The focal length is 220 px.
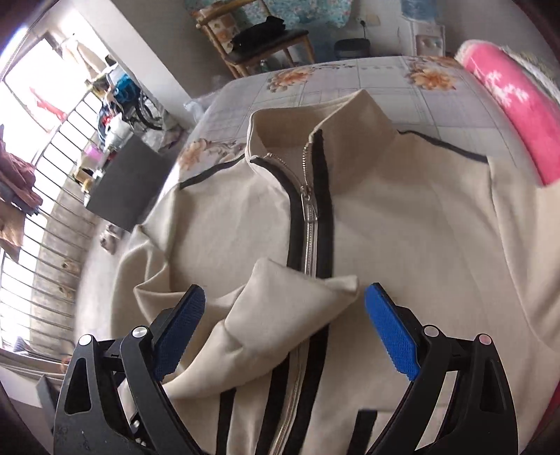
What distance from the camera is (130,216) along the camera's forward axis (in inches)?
45.41

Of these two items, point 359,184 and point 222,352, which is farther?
point 359,184

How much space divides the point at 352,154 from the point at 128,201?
1.411m

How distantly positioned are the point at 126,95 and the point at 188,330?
6.242 feet

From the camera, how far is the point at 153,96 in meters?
1.166

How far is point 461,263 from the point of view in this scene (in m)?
0.135

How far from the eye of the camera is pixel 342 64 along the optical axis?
0.330 metres

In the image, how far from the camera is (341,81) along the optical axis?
30.1 cm

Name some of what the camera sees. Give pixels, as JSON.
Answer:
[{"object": "pink quilt", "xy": [515, 116]}, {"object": "railing", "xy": [53, 196]}]

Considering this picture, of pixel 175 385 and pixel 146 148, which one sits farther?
pixel 146 148

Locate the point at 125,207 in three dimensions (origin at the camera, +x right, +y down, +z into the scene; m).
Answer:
(-1.035, -0.142, 1.096)

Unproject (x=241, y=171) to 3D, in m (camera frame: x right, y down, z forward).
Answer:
(-0.056, -0.073, 0.260)

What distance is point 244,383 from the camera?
158 millimetres

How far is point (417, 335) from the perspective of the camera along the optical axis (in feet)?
0.212

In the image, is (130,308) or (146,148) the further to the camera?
(146,148)

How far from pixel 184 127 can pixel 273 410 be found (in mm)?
1786

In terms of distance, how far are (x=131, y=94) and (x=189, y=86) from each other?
22.80 inches

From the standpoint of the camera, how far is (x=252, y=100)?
1.189 ft
